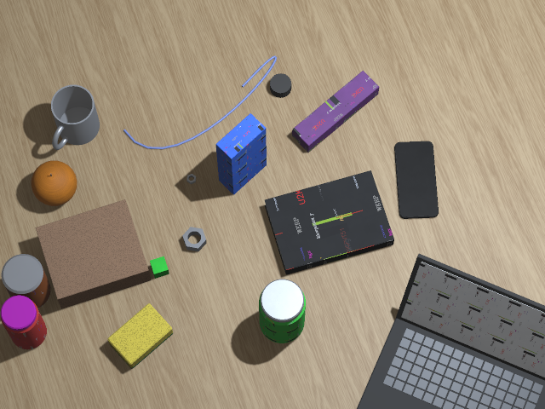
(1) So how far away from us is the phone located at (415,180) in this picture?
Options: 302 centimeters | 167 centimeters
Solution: 302 centimeters
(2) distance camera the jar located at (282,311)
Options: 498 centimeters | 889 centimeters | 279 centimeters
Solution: 279 centimeters
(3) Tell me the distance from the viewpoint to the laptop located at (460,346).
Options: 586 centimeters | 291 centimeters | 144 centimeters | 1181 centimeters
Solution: 291 centimeters
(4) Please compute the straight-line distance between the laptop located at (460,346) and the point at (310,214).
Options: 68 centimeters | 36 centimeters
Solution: 36 centimeters
